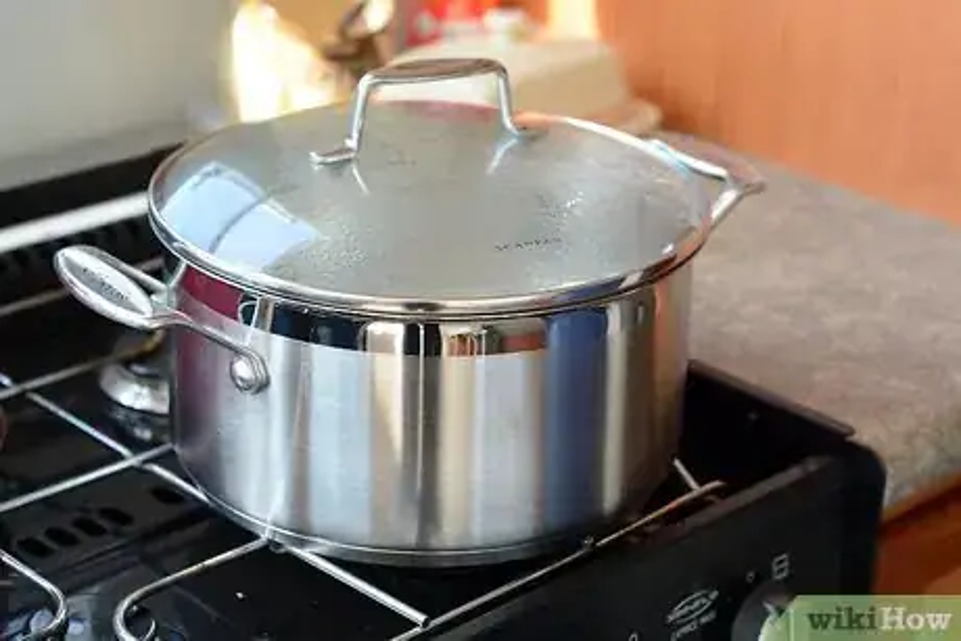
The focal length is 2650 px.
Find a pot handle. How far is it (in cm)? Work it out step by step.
Position in the image: (418, 78)
Edges: (312, 153), (506, 76)
Span in the image = sqrt((506 - 312)^2 + (153 - 76)^2) = 209 px
True span ≈ 10.1 cm
Distance = focal length * true span / span in the image = 2650 * 10.1 / 209 = 128.1 cm
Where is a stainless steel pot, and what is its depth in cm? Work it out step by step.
Position in the image: (420, 318)
Edges: (82, 299), (684, 312)
Span in the image = sqrt((684 - 82)^2 + (312 - 299)^2) = 602 px
True span ≈ 27.3 cm
Distance = focal length * true span / span in the image = 2650 * 27.3 / 602 = 120.2 cm
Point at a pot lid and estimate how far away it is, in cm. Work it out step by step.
Position in the image: (427, 203)
Edges: (151, 199), (707, 211)
Span in the image = sqrt((707 - 151)^2 + (211 - 199)^2) = 556 px
True span ≈ 26.0 cm
Distance = focal length * true span / span in the image = 2650 * 26.0 / 556 = 123.9 cm
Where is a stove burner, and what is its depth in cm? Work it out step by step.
Position in the image: (138, 374)
Edges: (138, 333), (138, 410)
Span in the image = 410 - 333 = 77 px
True span ≈ 4.1 cm
Distance = focal length * true span / span in the image = 2650 * 4.1 / 77 = 141.1 cm
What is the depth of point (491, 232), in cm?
121.3
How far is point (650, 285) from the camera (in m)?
1.203
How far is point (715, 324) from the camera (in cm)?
150.9
